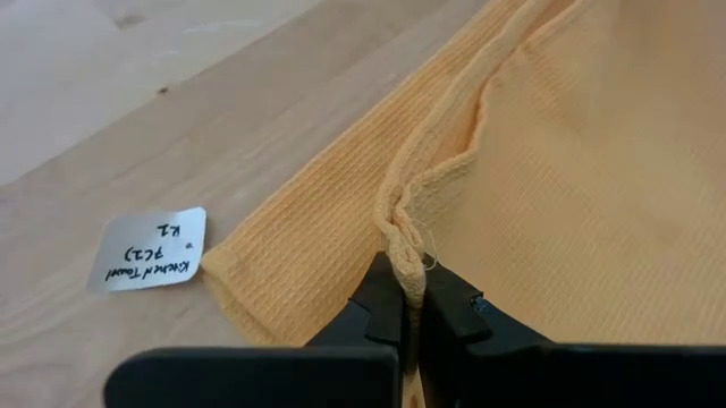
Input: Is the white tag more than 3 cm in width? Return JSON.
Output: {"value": true}
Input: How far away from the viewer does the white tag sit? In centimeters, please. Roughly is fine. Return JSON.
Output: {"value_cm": 16}
